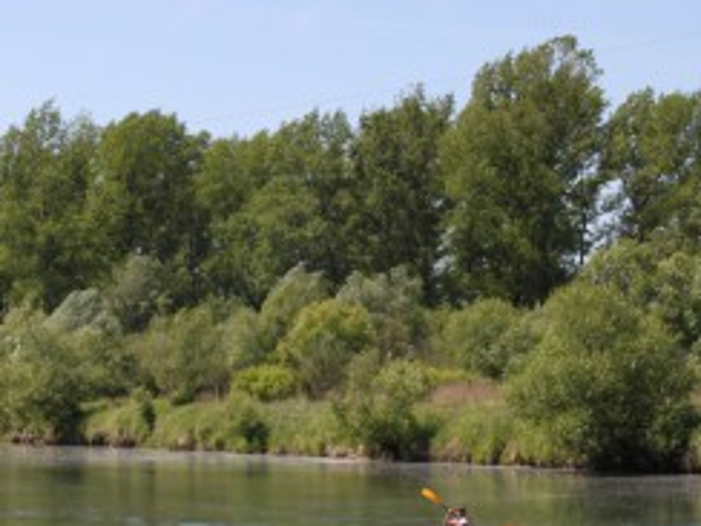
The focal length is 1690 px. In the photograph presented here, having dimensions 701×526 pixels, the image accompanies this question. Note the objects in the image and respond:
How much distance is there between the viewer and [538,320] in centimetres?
7270

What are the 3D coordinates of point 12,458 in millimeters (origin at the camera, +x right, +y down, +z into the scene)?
(-14334, 8299, 71722)

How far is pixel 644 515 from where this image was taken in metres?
42.4

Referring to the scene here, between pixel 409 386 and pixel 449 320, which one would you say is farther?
pixel 449 320

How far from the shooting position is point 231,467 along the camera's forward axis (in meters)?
63.2

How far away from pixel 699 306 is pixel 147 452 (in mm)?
24351

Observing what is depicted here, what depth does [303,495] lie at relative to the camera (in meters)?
49.5

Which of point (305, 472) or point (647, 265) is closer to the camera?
point (305, 472)

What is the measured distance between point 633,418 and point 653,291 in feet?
55.5

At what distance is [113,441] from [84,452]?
447 centimetres

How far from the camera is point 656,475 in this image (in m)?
55.1

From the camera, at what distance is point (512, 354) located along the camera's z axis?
7026 centimetres

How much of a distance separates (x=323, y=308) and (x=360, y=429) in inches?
603

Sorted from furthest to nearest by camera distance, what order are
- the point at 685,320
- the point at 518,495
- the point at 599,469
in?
the point at 685,320
the point at 599,469
the point at 518,495

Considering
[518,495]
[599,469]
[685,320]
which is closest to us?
[518,495]

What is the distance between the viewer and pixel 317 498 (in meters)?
48.5

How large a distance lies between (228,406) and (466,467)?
1689 centimetres

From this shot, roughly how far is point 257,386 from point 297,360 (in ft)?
7.97

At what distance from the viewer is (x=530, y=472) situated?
56.9 metres

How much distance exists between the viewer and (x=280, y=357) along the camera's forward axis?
79.7 m

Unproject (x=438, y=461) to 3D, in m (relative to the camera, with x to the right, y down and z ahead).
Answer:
(3.21, 7.30, 63.17)

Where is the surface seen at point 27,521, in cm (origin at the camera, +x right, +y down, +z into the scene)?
(-824, 659, 4313)
